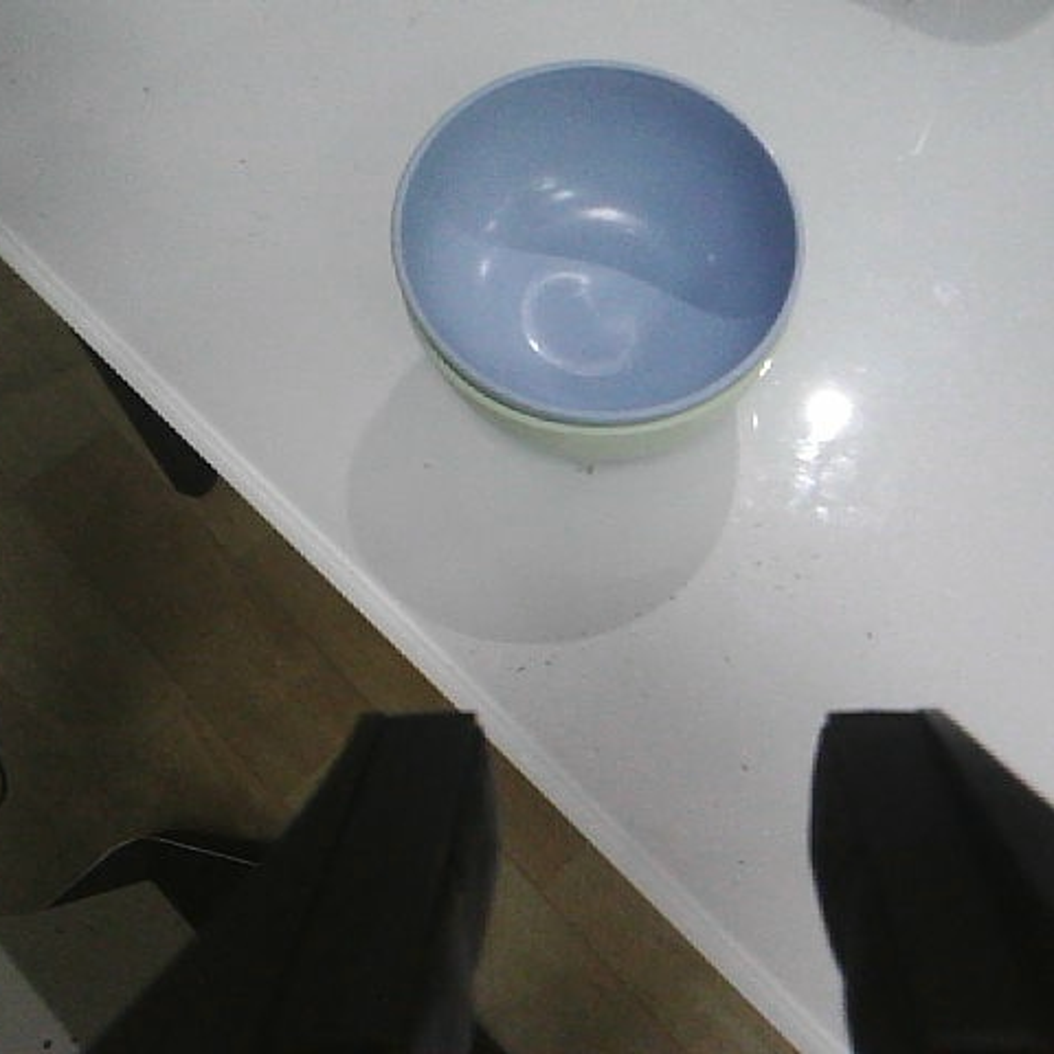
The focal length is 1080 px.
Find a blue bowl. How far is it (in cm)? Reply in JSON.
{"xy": [598, 236], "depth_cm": 41.6}
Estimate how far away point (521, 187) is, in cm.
40.3
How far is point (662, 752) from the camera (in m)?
0.354
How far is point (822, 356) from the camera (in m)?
0.424
